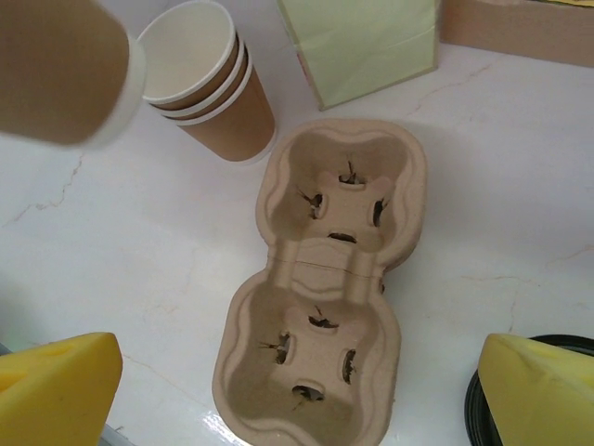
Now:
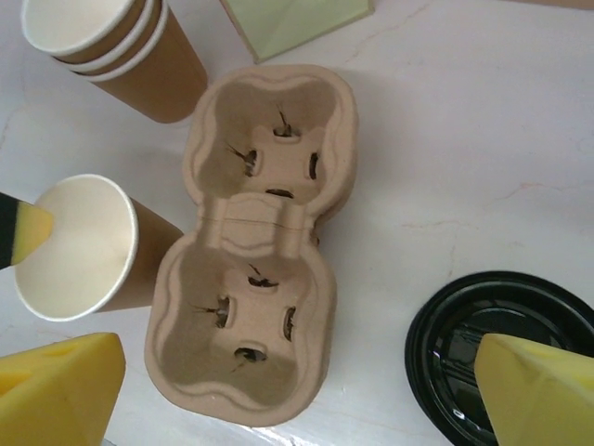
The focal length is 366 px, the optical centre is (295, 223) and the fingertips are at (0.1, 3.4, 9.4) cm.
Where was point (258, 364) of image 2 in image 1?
[316, 404]
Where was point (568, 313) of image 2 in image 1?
out of view
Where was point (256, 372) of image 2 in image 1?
[316, 412]
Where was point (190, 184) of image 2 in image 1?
[264, 225]
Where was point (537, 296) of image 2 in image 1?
out of view
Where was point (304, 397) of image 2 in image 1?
[371, 443]
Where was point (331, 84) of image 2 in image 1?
[403, 140]
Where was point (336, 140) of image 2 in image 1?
[407, 195]
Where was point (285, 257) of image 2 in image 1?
[352, 303]
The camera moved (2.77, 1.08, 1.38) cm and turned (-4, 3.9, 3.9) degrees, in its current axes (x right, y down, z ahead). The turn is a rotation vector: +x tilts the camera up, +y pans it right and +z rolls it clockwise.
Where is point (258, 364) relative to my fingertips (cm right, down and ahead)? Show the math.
In image 1: (316, 404)
Lens distortion: small
With the camera's turn undone = (316, 404) rotated by (4, -3.9, -3.9) degrees = (302, 372)
Parallax in x = 302 - 258 = 44 px
Pixels from centre = 302 - 295 = 7 px
Depth = (focal length * move right - pixels from centre * move ahead) / parallax = (366 * 2.77 - 7 * 1.38) / 44 = (1013.82 - 9.66) / 44 = 1004.16 / 44 = 22.8 cm
Right of the camera = (x - centre x) * depth / focal length = (258 - 295) * 22.8 / 366 = -2.3 cm
Down from the camera = (y - centre y) * depth / focal length = (364 - 223) * 22.8 / 366 = 8.8 cm
From the fingertips = (right, down, depth) - fingertips = (-2.3, 8.8, 22.8) - (0.1, 3.4, 9.4) = (-2.4, 5.4, 13.4) cm
Would closing now pinch that exact spot? no
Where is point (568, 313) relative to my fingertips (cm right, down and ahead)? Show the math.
In image 1: out of view, so can't triangulate
Depth: about 17.6 cm
Right of the camera: about 13.3 cm
Down from the camera: about 4.4 cm
From the fingertips = (right, down, depth) - fingertips = (13.3, 4.4, 17.6) - (0.1, 3.4, 9.4) = (13.2, 1.0, 8.2) cm
Would closing now pinch that exact spot? no
